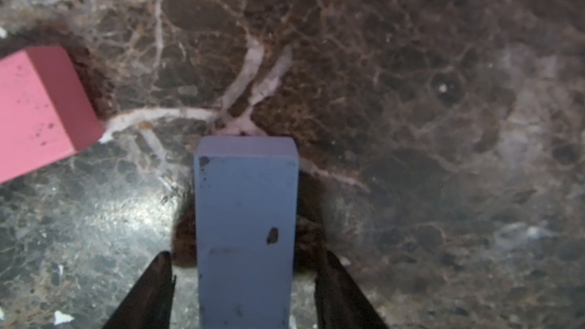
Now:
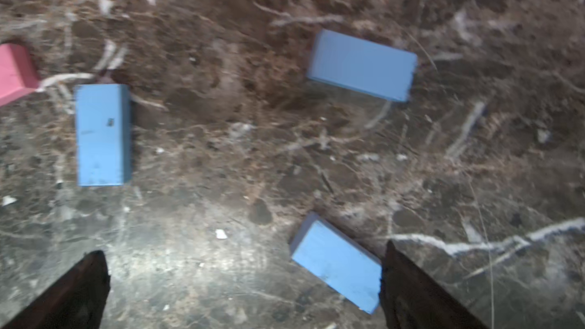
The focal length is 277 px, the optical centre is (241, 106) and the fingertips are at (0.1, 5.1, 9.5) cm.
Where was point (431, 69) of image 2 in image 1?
out of view
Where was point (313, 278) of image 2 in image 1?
out of view
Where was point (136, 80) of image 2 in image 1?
[309, 129]
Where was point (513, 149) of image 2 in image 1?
out of view
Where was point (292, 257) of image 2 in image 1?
out of view
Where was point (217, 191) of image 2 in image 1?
out of view
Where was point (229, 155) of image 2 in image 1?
[483, 279]
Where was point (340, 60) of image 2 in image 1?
out of view
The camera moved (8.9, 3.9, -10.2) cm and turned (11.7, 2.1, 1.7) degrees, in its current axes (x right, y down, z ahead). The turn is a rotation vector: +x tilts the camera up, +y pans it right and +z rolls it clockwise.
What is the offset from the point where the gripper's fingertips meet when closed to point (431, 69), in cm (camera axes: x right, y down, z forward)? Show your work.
Match in image 1: out of view, so can't triangulate
Estimated depth ~ 18.3 cm
Right of the camera ~ 12.6 cm
Down from the camera ~ -2.3 cm
From the fingertips = (right, down, depth) - fingertips = (12.6, -2.3, 18.3) - (0.1, 5.1, 9.5) = (12.5, -7.4, 8.8) cm
Between the fingers? no
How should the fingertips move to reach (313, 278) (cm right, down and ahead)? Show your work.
Match in image 1: out of view, so can't triangulate
Estimated depth ~ 18.8 cm
Right of the camera ~ 4.9 cm
Down from the camera ~ 10.9 cm
From the fingertips = (right, down, depth) - fingertips = (4.9, 10.9, 18.8) - (0.1, 5.1, 9.5) = (4.8, 5.8, 9.3) cm
Between the fingers? no
